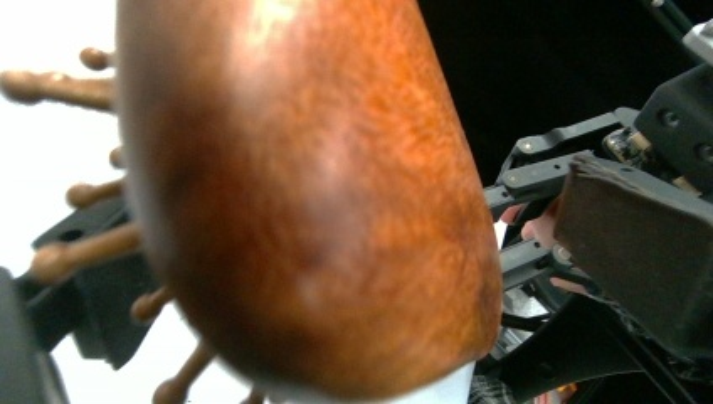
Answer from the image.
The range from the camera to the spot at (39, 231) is 0.187 m.
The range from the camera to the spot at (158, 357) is 0.187 m.
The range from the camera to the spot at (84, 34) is 0.274 m.
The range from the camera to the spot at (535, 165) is 0.170 m.
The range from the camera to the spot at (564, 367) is 0.319 m.
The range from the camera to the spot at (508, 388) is 0.344 m.
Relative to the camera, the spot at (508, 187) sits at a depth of 0.162 m.
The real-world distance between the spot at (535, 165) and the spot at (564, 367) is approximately 0.242 m.
